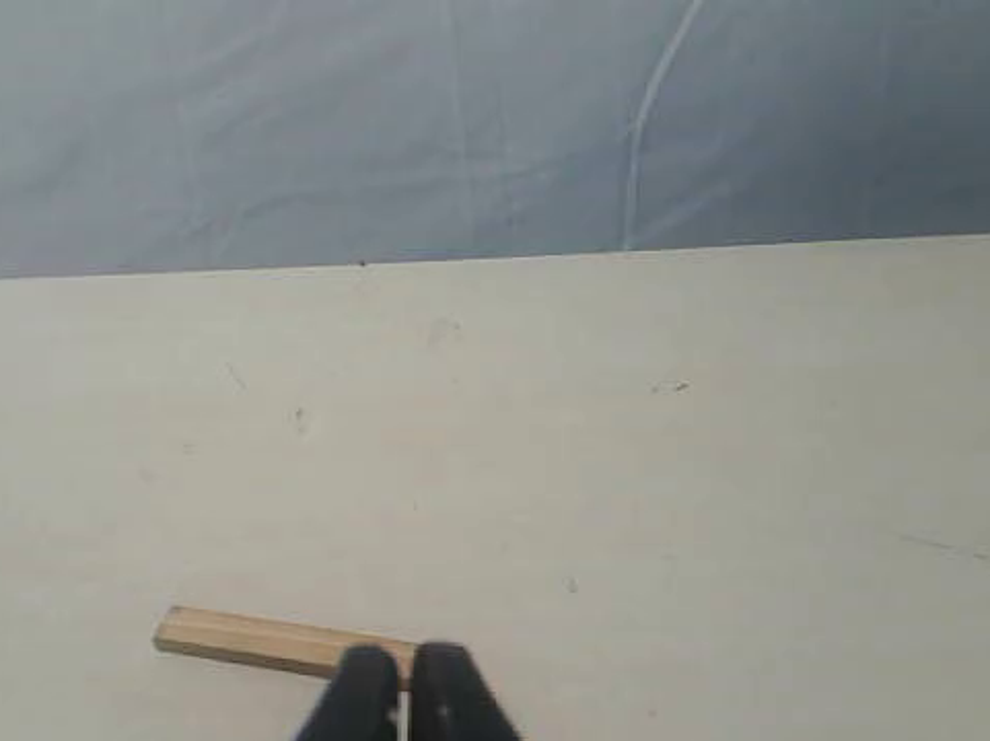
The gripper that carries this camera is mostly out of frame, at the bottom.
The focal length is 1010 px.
Side of the slanted stick seen at (274,645) with respect to the end effector: left or right?
Answer:
It's left for the slanted stick seen at (274,645).
Can you tell how far the slanted stick seen at (274,645) is from the camera?
Answer:
The camera is 38.5cm from the slanted stick seen at (274,645).
